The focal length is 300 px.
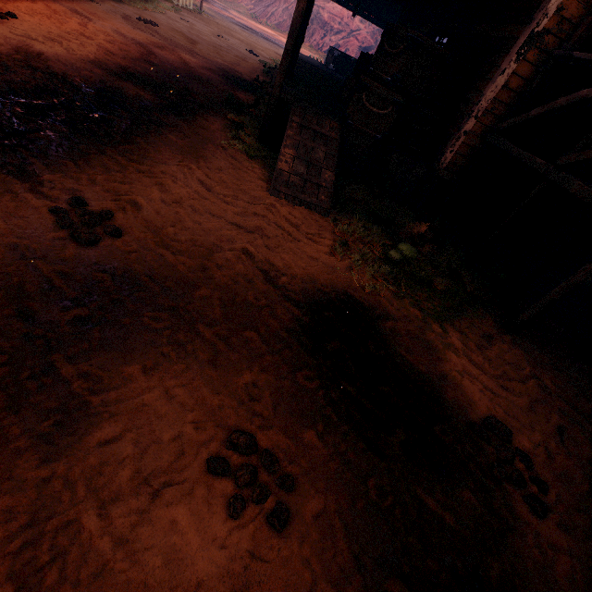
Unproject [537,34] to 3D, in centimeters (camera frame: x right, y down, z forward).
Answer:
(416, -449, 509)

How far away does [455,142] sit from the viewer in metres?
6.27

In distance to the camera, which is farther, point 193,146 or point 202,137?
point 202,137

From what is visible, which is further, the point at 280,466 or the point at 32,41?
the point at 32,41

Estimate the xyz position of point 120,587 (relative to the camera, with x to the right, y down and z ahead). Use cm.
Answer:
(-83, 138, 140)

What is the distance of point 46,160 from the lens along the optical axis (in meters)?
3.42

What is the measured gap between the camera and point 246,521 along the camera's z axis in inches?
69.4

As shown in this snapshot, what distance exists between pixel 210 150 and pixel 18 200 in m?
3.18

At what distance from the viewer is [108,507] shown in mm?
1592

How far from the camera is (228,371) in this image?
241 cm

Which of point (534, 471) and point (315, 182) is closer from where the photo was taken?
point (534, 471)

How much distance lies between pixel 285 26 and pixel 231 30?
27.4 metres

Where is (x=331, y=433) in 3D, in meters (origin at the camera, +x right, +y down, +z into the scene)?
(0.28, 1.10, 2.36)

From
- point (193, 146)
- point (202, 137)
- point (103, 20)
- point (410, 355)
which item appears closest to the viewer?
point (410, 355)

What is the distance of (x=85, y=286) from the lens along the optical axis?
247 centimetres

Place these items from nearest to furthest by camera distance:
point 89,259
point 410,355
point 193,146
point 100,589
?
point 100,589 < point 89,259 < point 410,355 < point 193,146

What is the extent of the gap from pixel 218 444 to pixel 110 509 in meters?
0.64

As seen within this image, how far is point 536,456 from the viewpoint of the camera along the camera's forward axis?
3.00 metres

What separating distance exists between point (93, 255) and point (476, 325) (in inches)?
193

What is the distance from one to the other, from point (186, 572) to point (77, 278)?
2236 mm

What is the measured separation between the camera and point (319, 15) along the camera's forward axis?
39.2 meters

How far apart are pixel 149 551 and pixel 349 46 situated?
163 ft

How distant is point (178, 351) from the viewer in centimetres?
237
